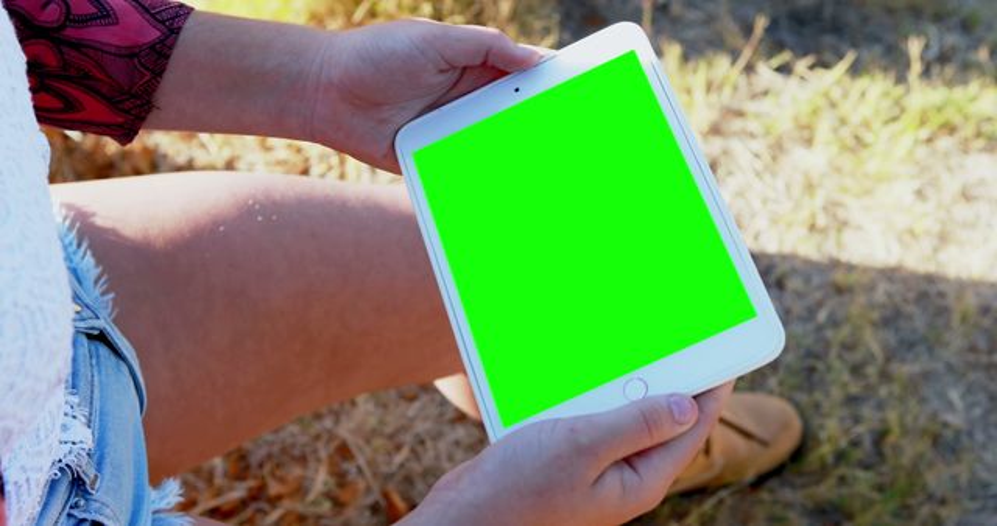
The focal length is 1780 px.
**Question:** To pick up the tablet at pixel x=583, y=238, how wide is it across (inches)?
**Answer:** about 5.5 inches

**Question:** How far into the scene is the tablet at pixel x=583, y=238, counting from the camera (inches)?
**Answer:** about 33.0 inches

